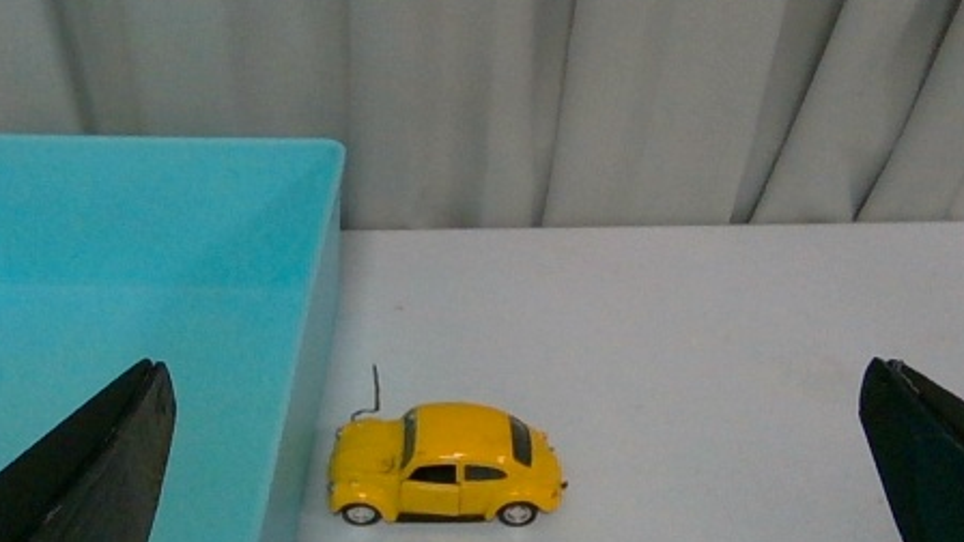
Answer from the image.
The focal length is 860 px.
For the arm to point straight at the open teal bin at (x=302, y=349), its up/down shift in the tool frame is 15.1 cm down.
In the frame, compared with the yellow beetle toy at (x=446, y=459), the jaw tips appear higher.
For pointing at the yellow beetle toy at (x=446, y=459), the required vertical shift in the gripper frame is down.
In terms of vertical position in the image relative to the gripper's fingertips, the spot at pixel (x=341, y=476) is further down.
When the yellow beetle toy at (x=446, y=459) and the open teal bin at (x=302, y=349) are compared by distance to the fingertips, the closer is the open teal bin.
